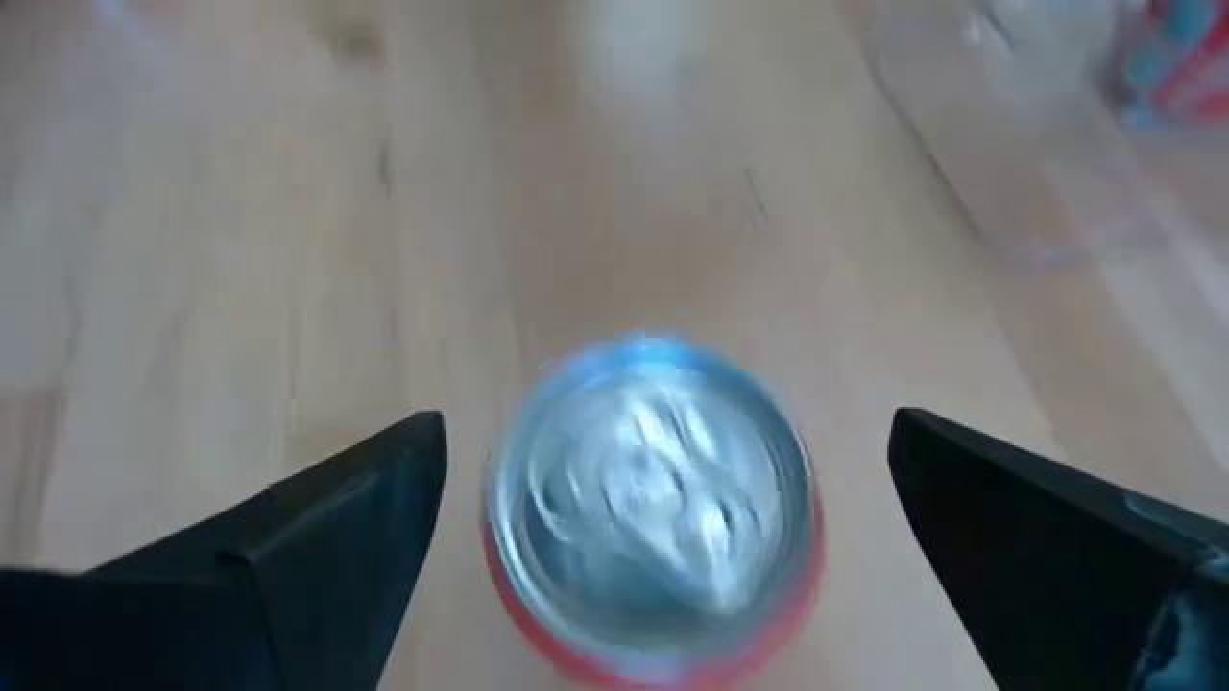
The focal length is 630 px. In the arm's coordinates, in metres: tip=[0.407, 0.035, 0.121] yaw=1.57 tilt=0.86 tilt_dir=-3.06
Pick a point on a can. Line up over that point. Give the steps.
Can: at (655, 517)
Going straight down, the gripper lands at: (675, 453)
Offset right in the picture ≈ -0.004 m
Offset up in the picture ≈ -0.011 m
Picture right, in the arm's axes = (cos(yaw), sin(yaw)) = (cos(1.57), sin(1.57)) = (0.001, 1.000)
Picture up, in the arm's axes = (-sin(yaw), cos(yaw)) = (-1.000, 0.001)
Move = offset right · picture right + offset up · picture up = -0.004 · (0.001, 1.000) + (-0.011) · (-1.000, 0.001) = (0.011, -0.004) m
Target = tip + move = (0.407, 0.035) + (0.011, -0.004) = (0.418, 0.031) m
Distance to move = √(0.011² + (-0.004)²) = 0.012 m
Lined up before moving (within 0.02 m)? 0.012 < 0.02, so yes
